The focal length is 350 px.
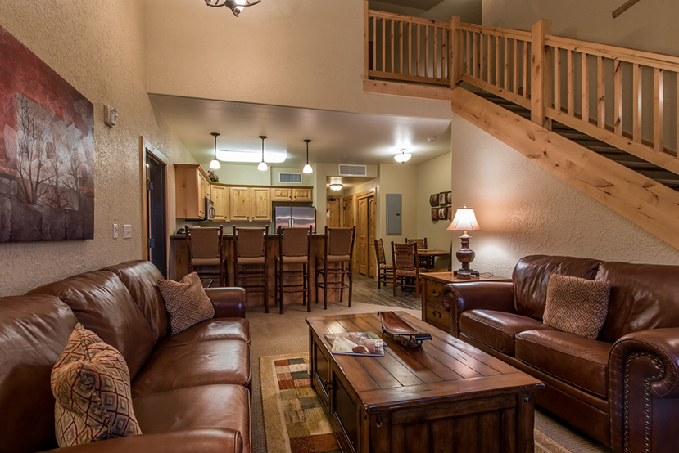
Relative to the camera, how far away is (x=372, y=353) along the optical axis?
1.73 m

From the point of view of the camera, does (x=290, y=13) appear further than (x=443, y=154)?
No

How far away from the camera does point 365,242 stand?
8616 mm

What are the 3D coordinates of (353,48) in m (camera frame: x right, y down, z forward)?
(0.16, -2.21, 4.38)

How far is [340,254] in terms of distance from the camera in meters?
4.97

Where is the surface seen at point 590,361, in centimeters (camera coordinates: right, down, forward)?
(126, 69, 179)

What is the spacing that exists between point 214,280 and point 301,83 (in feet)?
9.45

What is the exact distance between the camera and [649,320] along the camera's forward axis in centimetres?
201

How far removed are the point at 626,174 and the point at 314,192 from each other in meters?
5.60

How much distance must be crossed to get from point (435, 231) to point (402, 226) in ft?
2.62

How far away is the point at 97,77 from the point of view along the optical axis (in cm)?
235

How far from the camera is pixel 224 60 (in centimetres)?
383

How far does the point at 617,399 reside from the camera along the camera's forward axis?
1617mm

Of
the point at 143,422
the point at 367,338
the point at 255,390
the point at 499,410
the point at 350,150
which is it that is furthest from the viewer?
the point at 350,150

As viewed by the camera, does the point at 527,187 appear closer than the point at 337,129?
Yes

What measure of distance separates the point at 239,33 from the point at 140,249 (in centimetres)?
261

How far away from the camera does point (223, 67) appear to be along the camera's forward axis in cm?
382

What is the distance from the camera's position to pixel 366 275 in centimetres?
843

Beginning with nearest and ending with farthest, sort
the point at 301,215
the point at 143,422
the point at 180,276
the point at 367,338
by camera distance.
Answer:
the point at 143,422 → the point at 367,338 → the point at 180,276 → the point at 301,215

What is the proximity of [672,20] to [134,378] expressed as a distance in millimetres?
4676

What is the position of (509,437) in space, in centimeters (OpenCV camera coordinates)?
(69, 86, 141)

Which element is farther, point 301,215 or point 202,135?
point 301,215

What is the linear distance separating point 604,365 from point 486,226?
2.52m
